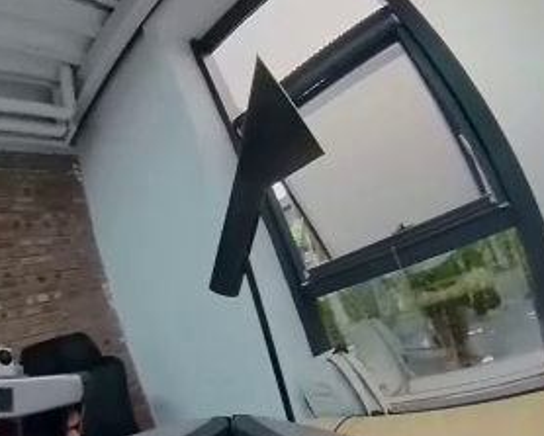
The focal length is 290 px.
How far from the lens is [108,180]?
166.7cm

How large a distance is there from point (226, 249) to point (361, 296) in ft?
3.49

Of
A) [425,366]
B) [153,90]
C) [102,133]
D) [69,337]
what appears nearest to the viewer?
[69,337]

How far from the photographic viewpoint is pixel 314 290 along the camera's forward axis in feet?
4.12

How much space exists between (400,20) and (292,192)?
0.90 metres

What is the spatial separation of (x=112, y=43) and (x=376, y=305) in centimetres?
196.6

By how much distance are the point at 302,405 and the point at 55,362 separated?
40.64 inches

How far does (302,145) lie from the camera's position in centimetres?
32.8

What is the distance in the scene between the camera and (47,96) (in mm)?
1682

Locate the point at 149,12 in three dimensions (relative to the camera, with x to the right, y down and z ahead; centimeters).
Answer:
(-63.3, -117.3, 143.7)

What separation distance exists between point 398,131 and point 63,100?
6.141 feet

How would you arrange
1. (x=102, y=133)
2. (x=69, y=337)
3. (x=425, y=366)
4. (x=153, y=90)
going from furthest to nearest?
(x=102, y=133)
(x=153, y=90)
(x=425, y=366)
(x=69, y=337)

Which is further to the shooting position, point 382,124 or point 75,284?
point 75,284

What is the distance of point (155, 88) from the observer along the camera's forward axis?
1415 mm

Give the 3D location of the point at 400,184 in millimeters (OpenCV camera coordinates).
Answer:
(575, -159, 1313)

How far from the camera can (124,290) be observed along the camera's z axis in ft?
5.24

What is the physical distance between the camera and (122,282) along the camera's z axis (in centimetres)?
160.0

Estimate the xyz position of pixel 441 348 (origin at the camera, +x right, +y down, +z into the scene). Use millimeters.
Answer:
(738, 526, 1107)

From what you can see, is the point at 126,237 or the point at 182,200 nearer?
the point at 182,200

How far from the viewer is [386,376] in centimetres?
122.7

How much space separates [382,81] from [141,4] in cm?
126.8

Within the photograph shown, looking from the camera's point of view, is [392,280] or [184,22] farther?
[184,22]

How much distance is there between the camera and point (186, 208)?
1284 millimetres
